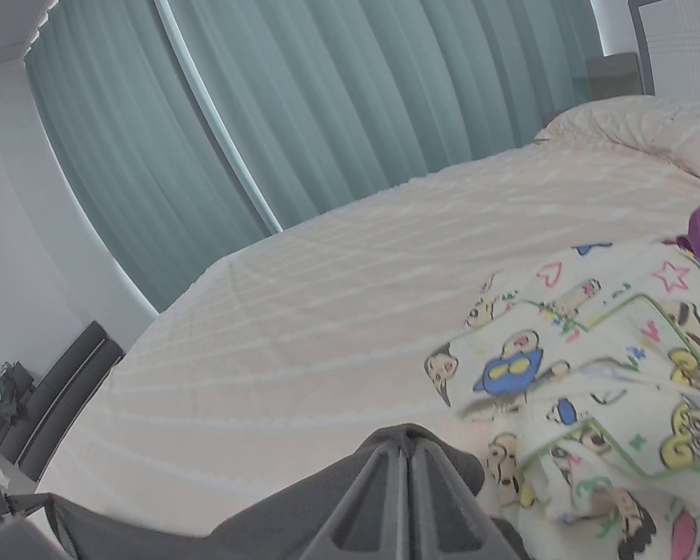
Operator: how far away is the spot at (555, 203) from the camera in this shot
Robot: Roughly 39.2 centimetres.
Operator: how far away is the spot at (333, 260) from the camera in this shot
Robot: Roughly 62.3 centimetres.
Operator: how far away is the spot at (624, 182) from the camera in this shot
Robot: Roughly 32.7 centimetres.
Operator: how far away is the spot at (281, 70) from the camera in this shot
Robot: Roughly 110.8 centimetres.
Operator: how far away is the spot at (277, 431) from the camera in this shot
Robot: Roughly 28.6 centimetres.
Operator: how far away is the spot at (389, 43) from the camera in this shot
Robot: Roughly 96.3 centimetres.
